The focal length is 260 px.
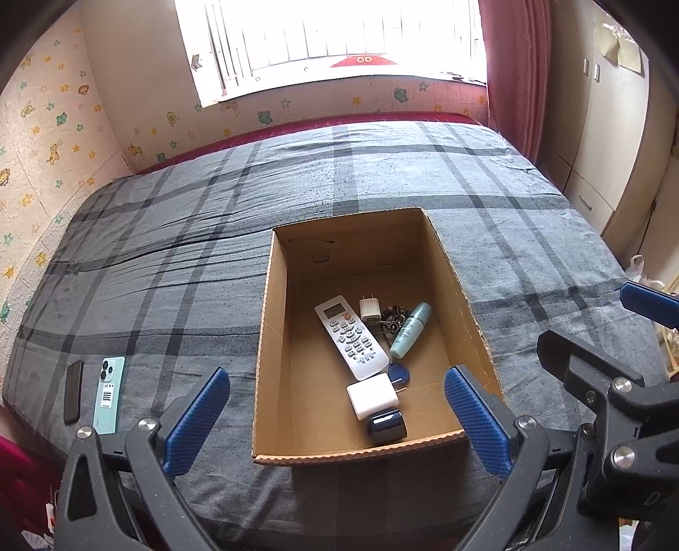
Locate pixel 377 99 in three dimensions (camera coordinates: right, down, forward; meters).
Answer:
(0.208, -0.965, 1.024)

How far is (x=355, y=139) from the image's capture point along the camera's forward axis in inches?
29.50

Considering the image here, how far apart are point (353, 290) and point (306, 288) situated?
0.250 ft

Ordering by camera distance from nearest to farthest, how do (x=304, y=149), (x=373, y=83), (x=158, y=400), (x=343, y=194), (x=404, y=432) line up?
(x=404, y=432) → (x=158, y=400) → (x=343, y=194) → (x=304, y=149) → (x=373, y=83)

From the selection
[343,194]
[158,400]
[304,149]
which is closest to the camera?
[158,400]

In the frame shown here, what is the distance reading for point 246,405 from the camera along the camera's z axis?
1.015 ft

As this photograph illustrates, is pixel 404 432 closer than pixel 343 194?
Yes

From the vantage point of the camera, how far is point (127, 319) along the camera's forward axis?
42.1cm

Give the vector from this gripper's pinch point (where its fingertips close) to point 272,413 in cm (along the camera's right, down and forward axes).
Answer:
(-5.9, 7.9, 9.5)

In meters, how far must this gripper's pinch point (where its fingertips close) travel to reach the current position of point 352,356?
0.190

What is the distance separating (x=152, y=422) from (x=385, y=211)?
34.5 cm

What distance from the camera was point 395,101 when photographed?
1.029 m

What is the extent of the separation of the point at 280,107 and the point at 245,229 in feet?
3.051

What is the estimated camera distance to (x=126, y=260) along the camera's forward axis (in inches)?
21.96

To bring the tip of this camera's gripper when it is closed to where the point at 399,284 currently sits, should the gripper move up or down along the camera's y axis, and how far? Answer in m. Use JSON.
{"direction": "up", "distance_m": 0.049}

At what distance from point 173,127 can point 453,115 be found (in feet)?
4.974

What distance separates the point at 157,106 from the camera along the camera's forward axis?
2.956 ft

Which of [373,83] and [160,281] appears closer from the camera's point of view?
[160,281]

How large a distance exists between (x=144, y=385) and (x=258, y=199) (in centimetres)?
50.3

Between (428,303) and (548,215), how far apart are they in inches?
17.61

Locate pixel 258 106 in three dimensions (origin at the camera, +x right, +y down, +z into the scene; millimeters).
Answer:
(-384, -943, 1026)

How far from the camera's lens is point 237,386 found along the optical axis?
32.5cm

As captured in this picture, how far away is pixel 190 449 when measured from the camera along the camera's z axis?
69 mm

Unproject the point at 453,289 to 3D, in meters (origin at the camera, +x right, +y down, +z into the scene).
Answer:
(0.134, -0.005, 0.274)

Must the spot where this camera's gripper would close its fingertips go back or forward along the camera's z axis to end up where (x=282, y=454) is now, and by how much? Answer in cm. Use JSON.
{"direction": "forward", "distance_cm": 9.7}

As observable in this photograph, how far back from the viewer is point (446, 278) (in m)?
0.294

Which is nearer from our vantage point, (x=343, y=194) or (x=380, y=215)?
(x=380, y=215)
